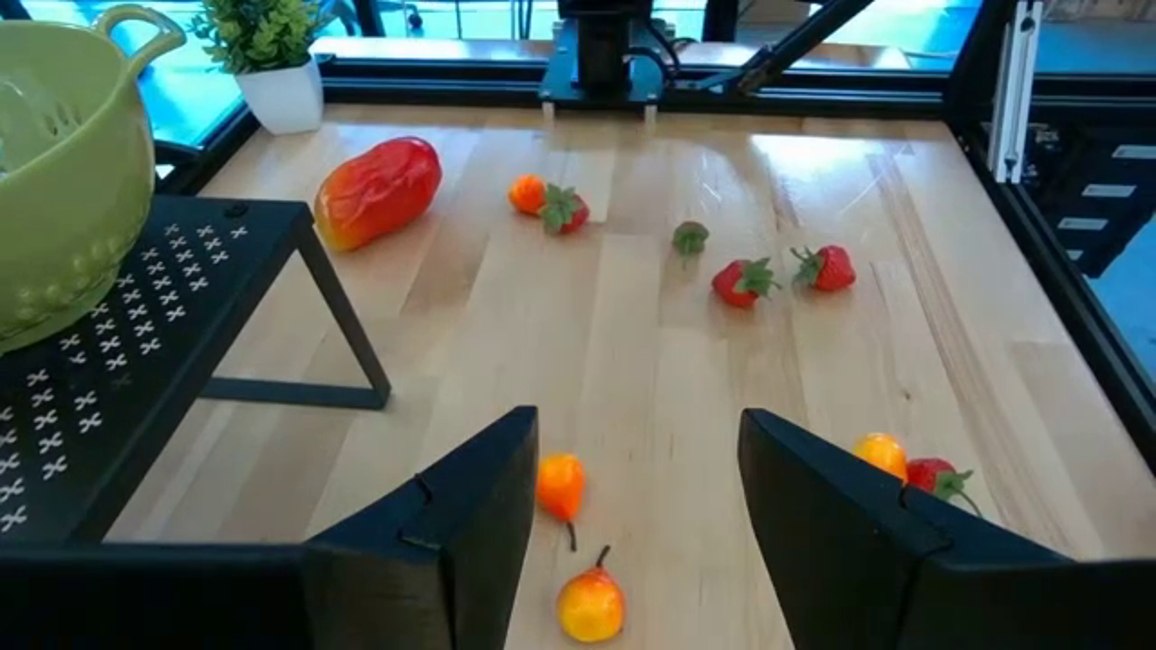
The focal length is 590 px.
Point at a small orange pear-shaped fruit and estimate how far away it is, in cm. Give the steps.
Position in the image: (591, 602)
Opposite edges: (557, 608), (619, 589)
Apparent size = sqrt((619 - 557)^2 + (608 - 589)^2) = 65 px
True size ≈ 3.0 cm
Depth = focal length * true size / apparent size = 590 * 3.0 / 65 = 27.2 cm
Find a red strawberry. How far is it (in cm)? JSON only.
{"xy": [824, 273], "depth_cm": 41.8}
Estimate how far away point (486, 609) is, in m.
0.073
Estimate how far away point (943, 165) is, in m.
0.540
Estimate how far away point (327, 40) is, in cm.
73.8
